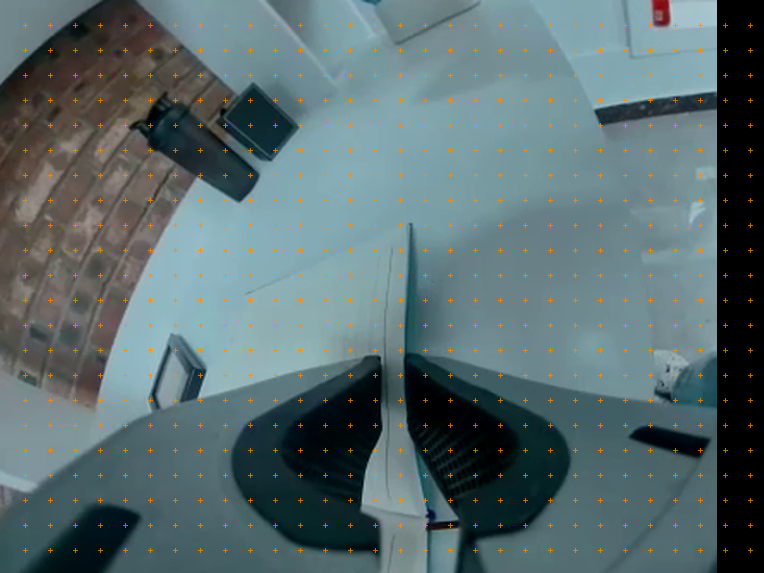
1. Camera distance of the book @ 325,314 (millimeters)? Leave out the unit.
178
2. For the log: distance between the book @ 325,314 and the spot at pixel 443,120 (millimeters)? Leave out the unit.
192
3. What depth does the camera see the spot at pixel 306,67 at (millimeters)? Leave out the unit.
363
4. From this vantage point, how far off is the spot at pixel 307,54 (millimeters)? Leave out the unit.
336
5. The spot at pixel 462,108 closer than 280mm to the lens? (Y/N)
Y
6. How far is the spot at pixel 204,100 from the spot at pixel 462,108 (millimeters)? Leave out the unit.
611
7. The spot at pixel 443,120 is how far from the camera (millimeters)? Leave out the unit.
191
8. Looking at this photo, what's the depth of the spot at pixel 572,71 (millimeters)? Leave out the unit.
118
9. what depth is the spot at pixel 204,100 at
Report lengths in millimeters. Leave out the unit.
470
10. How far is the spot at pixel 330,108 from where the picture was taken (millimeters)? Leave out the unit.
375
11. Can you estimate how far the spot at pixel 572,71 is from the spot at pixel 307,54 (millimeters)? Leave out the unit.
418
